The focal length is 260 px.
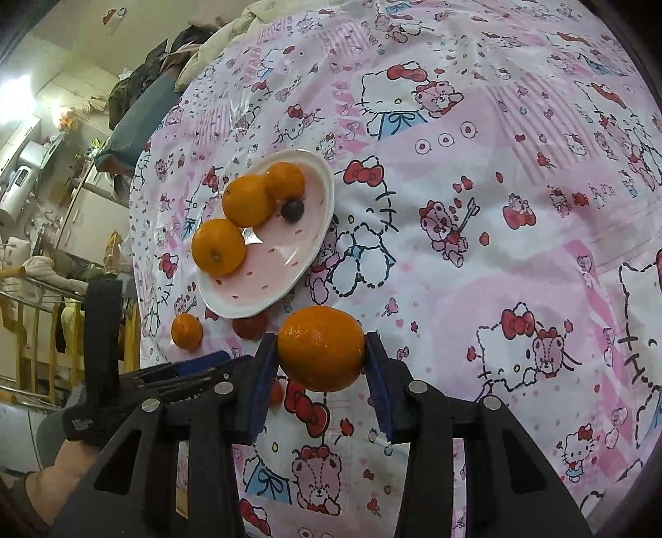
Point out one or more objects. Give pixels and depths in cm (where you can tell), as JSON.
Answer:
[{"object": "pink plate", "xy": [319, 232]}, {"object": "mandarin", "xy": [321, 350], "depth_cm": 10.2}]

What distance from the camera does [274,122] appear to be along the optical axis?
0.308 metres

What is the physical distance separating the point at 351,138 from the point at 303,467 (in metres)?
0.312

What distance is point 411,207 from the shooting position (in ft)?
0.609

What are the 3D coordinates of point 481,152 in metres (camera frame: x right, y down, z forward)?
(0.127, -0.098, 0.155)

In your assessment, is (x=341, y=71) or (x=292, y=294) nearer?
(x=292, y=294)

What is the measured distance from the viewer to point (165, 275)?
1.127ft

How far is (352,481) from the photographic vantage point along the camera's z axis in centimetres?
14.0

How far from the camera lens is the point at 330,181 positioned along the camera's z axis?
215 millimetres

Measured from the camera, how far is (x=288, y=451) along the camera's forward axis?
17.9cm

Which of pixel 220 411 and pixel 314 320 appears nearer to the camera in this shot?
pixel 220 411

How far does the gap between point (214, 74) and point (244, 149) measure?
0.416 m

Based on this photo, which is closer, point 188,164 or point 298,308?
point 298,308

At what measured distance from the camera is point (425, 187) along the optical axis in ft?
0.586

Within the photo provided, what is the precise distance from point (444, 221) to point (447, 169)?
0.044 meters

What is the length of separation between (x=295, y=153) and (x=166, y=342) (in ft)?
0.983

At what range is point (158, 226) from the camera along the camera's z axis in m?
0.389

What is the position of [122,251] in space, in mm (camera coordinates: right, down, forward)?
(-1559, -187, 1560)
